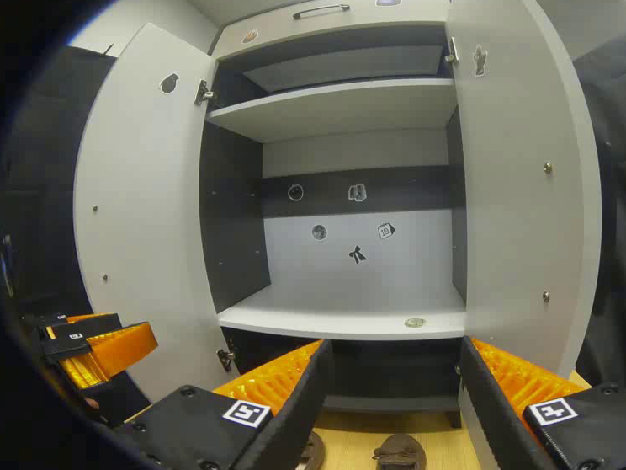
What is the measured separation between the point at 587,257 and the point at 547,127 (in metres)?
0.098

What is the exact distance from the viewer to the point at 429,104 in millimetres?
423

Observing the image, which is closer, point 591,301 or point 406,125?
point 591,301

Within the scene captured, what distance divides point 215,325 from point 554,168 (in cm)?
56.6

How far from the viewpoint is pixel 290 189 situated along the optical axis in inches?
28.45

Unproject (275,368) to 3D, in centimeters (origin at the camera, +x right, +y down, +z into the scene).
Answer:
(-2.4, 7.5, 12.1)

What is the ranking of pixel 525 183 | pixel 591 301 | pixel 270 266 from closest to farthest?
1. pixel 591 301
2. pixel 525 183
3. pixel 270 266

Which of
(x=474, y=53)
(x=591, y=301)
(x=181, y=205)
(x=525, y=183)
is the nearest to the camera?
(x=591, y=301)

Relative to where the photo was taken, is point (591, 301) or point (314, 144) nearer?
point (591, 301)

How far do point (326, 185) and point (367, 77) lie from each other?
0.347 m

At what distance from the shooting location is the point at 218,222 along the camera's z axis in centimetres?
54.6

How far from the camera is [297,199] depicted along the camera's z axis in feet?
2.359

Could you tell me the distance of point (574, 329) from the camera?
90 millimetres

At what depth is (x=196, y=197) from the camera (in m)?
0.470

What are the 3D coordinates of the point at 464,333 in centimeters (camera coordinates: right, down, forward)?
(22.1, 17.6, 33.8)

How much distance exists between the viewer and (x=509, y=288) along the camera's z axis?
0.190m

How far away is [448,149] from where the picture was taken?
22.07 inches

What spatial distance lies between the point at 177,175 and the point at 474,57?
1.565 ft

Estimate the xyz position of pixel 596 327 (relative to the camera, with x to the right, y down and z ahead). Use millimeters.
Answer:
(1010, 427, 516)

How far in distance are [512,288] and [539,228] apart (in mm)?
80

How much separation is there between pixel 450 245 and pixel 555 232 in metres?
0.517

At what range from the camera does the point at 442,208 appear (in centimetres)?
59.2

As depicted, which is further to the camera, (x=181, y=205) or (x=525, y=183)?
(x=181, y=205)
